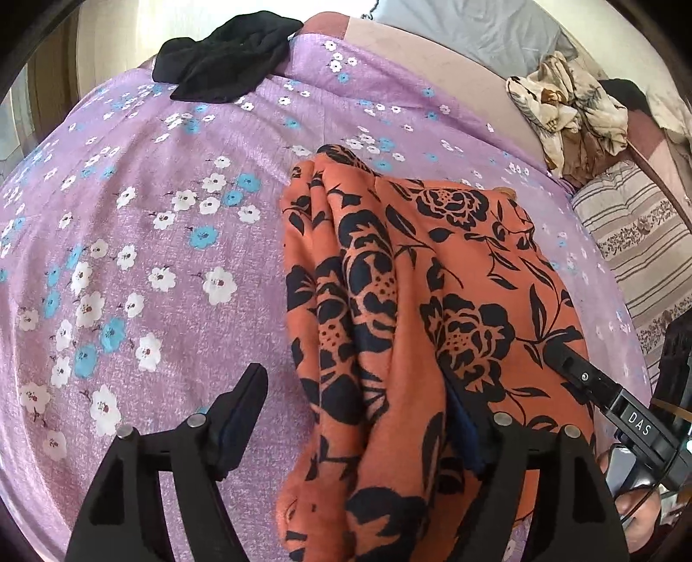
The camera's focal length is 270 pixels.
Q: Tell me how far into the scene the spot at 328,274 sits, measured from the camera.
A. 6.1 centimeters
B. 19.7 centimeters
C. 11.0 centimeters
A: C
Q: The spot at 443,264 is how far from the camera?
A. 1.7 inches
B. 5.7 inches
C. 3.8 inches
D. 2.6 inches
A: B
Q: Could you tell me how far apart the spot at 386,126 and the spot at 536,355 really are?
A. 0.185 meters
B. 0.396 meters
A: B
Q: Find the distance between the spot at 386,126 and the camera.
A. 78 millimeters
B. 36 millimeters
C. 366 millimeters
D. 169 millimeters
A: C
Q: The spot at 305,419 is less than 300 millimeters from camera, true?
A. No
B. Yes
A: B
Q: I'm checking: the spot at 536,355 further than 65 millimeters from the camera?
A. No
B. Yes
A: B
